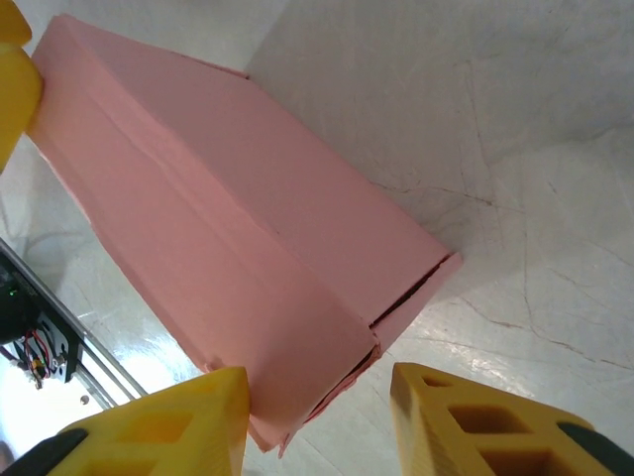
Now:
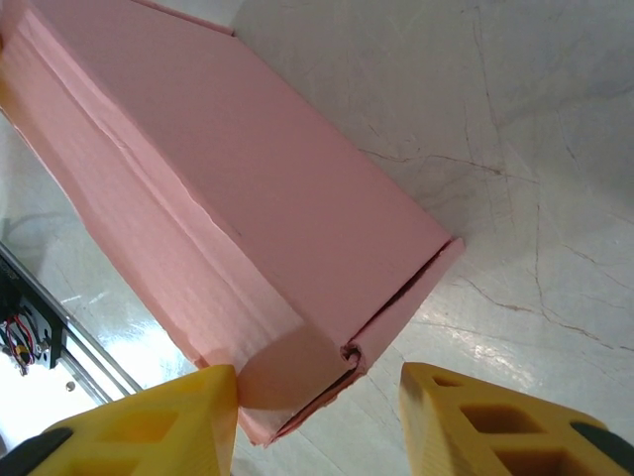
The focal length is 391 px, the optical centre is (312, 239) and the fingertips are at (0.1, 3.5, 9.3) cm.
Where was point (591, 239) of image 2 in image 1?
[573, 263]
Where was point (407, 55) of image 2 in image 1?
[408, 99]
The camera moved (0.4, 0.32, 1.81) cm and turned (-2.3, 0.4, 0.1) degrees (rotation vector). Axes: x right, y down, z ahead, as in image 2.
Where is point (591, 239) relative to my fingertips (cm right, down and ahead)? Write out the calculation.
Same point in image 1: (573, 263)
Lens distortion: small
Without the rotation = (573, 263) rotated by (2.3, -0.4, -0.1) degrees = (569, 247)
Parallax in x = 569 - 591 = -22 px
Pixels from centre = 569 - 312 = 257 px
Depth = (focal length × move right - pixels from centre × move ahead) / parallax = (391 × 0.4 - 257 × 1.81) / (-22) = (156.4 - 465.17) / (-22) = -308.77 / (-22) = 14.0 cm
Right of the camera ≈ 10.2 cm
Down from the camera ≈ 0.0 cm
Offset = (right, down, depth) - fingertips = (10.2, 0.0, 14.0) - (0.1, 3.5, 9.3) = (10.1, -3.5, 4.7) cm
Would closing now pinch that exact spot? no
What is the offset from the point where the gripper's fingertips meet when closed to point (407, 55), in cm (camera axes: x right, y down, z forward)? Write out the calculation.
Same point in image 1: (408, 99)
Lens distortion: small
Without the rotation = (408, 99) rotated by (2.3, -0.4, -0.1) degrees = (406, 81)
Parallax in y = 81 - 55 = 26 px
Pixels from centre = 81 - 239 = -158 px
Depth = (focal length × move down - pixels from centre × move ahead) / parallax = (391 × 0.32 - (-158) × 1.81) / 26 = (125.12 - (-285.98)) / 26 = 411.1 / 26 = 15.8 cm
Right of the camera = (x - centre x) × depth / focal length = (407 - 312) × 15.8 / 391 = 3.8 cm
Down from the camera = (y - centre y) × depth / focal length = (55 - 239) × 15.8 / 391 = -7.4 cm
Offset = (right, down, depth) - fingertips = (3.8, -7.4, 15.8) - (0.1, 3.5, 9.3) = (3.7, -10.9, 6.5) cm
Would closing now pinch that exact spot? no
